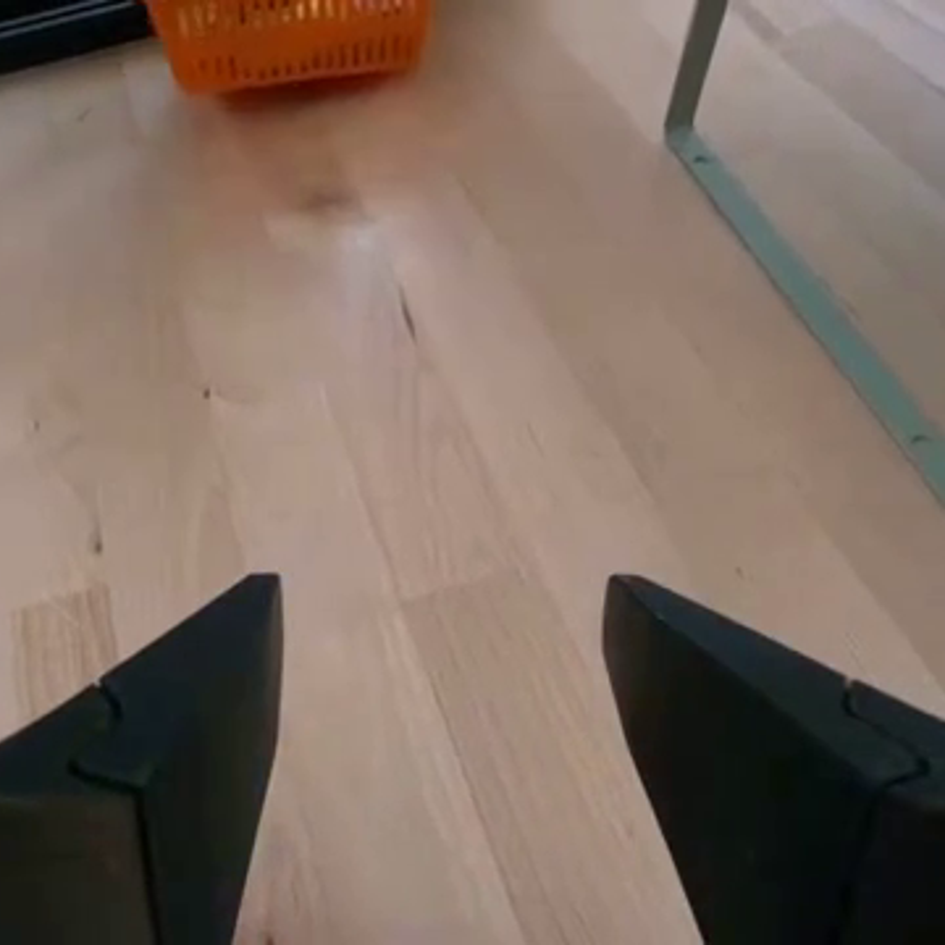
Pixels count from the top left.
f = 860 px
To center on the small orange slotted plastic basket @ column 248, row 43, the arm must translate left.
The along-axis distance from the fingertips to the small orange slotted plastic basket @ column 248, row 43 works out to 13.9 inches.
On the wrist cam picture, the small orange slotted plastic basket @ column 248, row 43 is away from where the fingers aim, vertically, by 4.1 inches up.
